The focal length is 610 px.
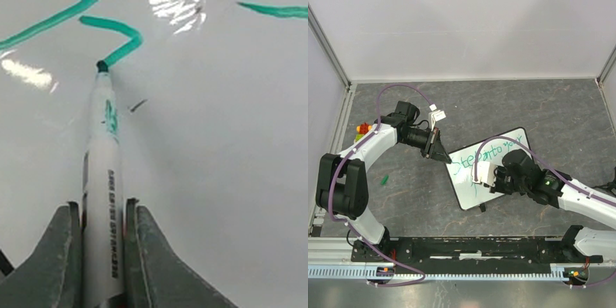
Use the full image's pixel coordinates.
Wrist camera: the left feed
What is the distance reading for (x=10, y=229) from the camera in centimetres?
22.0

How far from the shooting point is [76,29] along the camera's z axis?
0.590 ft

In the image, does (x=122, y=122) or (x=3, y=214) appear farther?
(x=3, y=214)

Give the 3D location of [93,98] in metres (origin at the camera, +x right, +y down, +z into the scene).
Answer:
(-0.018, -0.016, 0.173)

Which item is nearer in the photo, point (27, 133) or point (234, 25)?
point (234, 25)

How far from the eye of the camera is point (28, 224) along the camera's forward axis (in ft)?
0.712

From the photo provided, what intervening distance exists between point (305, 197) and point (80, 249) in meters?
0.092

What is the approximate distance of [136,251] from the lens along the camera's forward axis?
0.111 m

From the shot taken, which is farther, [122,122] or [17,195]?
[17,195]

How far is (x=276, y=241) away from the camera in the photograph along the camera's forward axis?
197 mm

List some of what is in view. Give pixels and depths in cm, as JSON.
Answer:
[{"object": "marker", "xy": [100, 150], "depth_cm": 15.5}]

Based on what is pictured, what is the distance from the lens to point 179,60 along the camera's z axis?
0.177 meters

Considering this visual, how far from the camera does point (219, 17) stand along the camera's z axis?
169 millimetres

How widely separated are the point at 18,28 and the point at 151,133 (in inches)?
2.06

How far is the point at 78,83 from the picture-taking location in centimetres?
18.8

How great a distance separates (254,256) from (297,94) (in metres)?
0.058

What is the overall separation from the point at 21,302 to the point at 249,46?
11.0 centimetres

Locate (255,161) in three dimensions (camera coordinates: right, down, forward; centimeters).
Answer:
(3.0, 0.2, 18.6)
